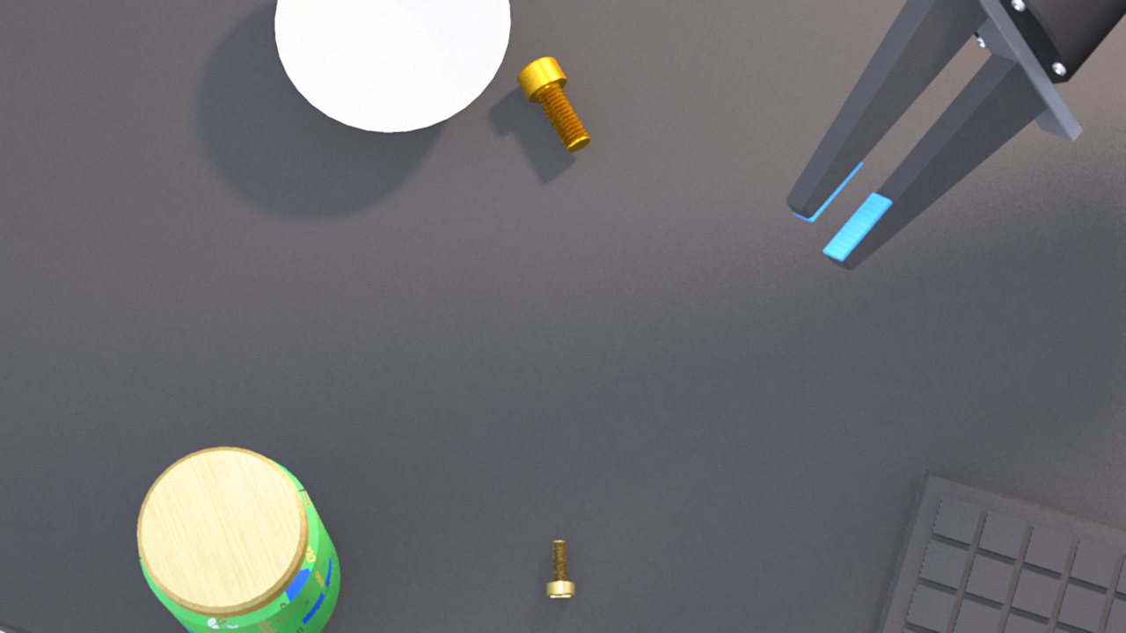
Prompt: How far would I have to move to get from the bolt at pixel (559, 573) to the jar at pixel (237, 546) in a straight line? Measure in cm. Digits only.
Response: 15.5

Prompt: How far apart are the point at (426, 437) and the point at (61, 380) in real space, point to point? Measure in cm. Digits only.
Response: 15.5

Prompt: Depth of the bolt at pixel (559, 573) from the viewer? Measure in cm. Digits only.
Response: 104.0

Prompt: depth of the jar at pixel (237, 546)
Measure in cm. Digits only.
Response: 94.1

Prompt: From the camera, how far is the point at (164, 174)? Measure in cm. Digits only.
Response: 109.9

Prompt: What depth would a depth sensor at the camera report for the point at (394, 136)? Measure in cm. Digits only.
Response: 110.3

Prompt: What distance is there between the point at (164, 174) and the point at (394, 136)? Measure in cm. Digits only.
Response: 10.0

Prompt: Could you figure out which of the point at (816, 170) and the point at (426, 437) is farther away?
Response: point at (426, 437)

